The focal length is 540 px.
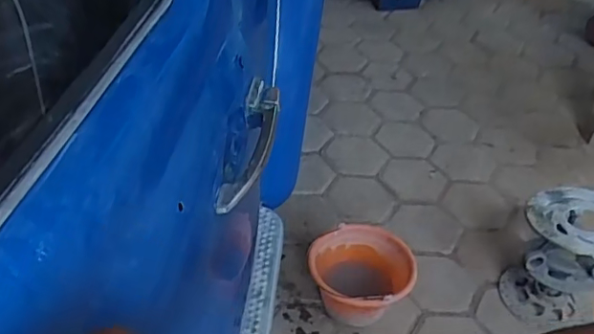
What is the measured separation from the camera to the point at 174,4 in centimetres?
46.3

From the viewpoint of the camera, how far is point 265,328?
3.317ft

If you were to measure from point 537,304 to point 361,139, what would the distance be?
0.707m

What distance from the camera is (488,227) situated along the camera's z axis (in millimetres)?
1617

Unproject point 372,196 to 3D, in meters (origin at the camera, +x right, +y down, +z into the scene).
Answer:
(0.225, 0.091, 1.672)

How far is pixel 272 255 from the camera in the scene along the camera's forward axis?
3.745 ft

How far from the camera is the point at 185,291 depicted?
43.87 inches

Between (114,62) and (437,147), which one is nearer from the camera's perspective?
(114,62)

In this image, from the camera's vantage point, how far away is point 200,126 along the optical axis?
0.462 meters

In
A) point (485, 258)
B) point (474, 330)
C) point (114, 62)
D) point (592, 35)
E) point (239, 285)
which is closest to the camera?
point (114, 62)

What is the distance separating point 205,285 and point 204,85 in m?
0.732

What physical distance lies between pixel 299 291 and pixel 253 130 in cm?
87.7

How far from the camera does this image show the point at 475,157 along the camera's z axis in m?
1.871

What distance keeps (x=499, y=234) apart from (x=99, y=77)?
4.702 feet

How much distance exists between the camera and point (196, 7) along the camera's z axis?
490 millimetres

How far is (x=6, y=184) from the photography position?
0.932 feet

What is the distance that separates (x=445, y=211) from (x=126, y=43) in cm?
140.6

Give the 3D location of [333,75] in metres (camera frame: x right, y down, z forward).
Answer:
(0.130, -0.340, 2.054)

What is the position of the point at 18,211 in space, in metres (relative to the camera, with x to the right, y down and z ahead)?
(-0.147, 0.023, 0.272)

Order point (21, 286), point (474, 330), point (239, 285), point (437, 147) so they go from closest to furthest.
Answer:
point (21, 286), point (239, 285), point (474, 330), point (437, 147)

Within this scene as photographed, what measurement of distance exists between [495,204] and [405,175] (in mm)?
275

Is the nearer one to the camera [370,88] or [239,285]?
[239,285]

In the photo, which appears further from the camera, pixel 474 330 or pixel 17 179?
pixel 474 330
